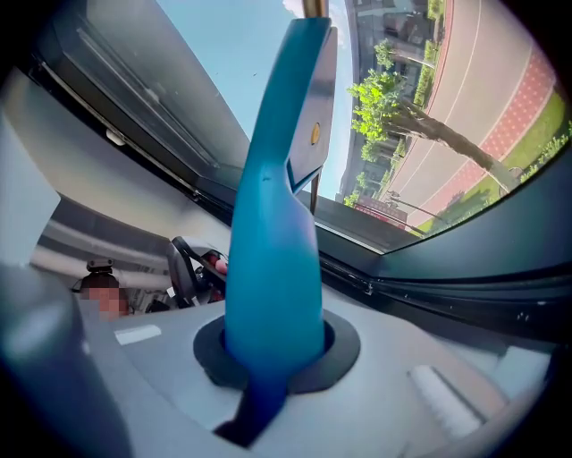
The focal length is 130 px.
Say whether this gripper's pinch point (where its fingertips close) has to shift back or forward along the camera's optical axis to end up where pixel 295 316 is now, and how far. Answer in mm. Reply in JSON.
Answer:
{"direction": "back", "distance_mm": 53}

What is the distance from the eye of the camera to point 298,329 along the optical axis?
0.172ft

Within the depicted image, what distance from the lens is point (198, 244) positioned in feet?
0.509

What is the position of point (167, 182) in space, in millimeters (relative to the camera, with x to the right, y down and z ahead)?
(-449, -167, 416)

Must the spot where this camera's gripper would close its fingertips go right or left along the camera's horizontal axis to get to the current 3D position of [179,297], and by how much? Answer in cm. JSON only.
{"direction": "left", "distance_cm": 14.6}

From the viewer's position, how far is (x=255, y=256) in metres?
0.056

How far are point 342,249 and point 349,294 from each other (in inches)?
4.27

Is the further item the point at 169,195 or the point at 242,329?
the point at 169,195

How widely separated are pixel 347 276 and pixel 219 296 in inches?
10.33

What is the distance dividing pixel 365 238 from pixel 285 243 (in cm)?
31.5

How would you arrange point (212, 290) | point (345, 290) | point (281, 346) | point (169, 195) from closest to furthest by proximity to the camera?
point (281, 346), point (212, 290), point (345, 290), point (169, 195)

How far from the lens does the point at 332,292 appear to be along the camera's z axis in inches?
11.19

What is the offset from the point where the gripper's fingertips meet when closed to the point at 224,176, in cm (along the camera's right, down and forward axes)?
(-23.0, -24.8, 39.6)

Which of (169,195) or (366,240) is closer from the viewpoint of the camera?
(366,240)

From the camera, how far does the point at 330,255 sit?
0.300m

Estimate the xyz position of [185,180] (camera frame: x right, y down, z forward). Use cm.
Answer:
(-41.8, -19.1, 48.7)

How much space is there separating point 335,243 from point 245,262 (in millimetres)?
285

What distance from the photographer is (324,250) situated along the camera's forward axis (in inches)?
12.06

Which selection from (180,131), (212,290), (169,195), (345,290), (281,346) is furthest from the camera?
(169,195)

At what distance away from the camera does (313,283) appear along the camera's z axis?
58 mm

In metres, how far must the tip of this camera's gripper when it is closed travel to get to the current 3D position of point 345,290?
0.250

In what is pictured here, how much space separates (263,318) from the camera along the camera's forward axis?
52mm

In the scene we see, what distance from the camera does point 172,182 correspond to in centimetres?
42.8

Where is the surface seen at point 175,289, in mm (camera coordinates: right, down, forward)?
(-152, 90, 150)

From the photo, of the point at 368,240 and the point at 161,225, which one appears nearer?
the point at 368,240

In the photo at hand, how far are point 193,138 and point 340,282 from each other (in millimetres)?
714

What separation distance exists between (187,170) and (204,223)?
247 mm
